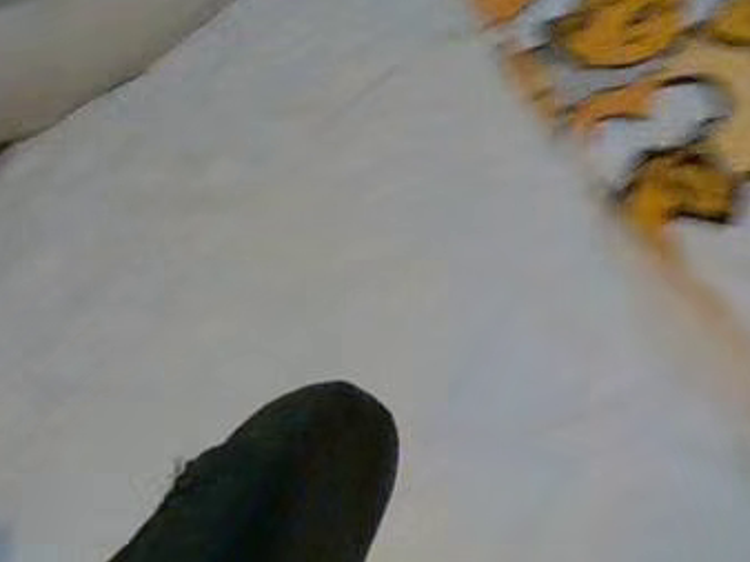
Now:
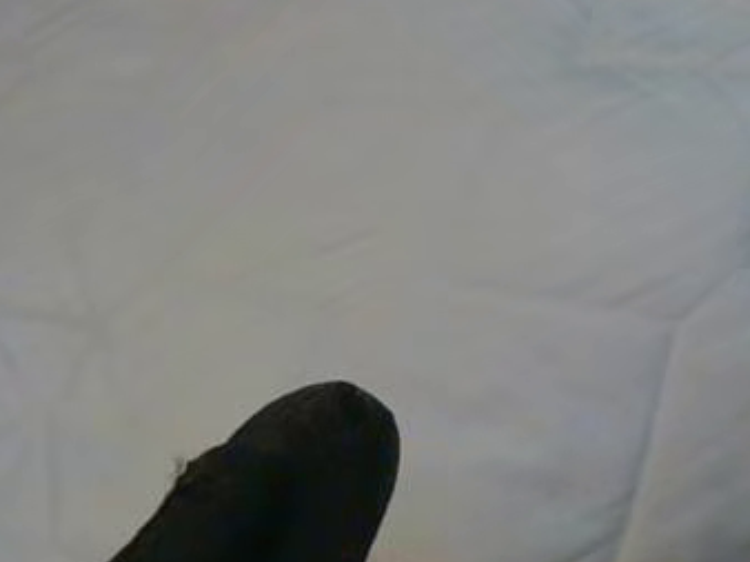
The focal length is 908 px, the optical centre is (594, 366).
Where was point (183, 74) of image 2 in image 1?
[238, 342]
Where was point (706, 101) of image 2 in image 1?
[509, 473]
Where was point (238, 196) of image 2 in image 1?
hidden
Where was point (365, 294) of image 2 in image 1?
out of view
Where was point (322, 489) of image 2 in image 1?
on the gripper
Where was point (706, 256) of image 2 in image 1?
out of view
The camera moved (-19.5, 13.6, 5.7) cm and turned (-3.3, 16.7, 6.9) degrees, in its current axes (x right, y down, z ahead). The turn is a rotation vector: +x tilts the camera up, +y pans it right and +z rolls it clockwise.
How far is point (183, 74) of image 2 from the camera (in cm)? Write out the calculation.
In image 1: (238, 342)
Lens distortion: small
Without the rotation = (238, 342) rotated by (3.3, -16.7, -6.9) degrees = (-123, 349)
Shift in x = -123 - 183 = -306 px
Pixels from centre = -123 - 594 = -717 px
Depth = (focal length * move right - pixels from centre * move ahead) / shift = (908 * (-19.5) - (-717) * 5.7) / (-306) = (-17706 - (-4086.9)) / (-306) = -13619.1 / (-306) = 44.5 cm
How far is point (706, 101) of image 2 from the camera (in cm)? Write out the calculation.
In image 1: (509, 473)
Lens distortion: small
Without the rotation = (509, 473) rotated by (3.3, -16.7, -6.9) degrees = (240, 453)
Shift in x = 240 - 706 = -466 px
Pixels from centre = 240 - 594 = -354 px
Depth = (focal length * move right - pixels from centre * move ahead) / shift = (908 * (-19.5) - (-354) * 5.7) / (-466) = (-17706 - (-2017.8)) / (-466) = -15688.2 / (-466) = 33.7 cm
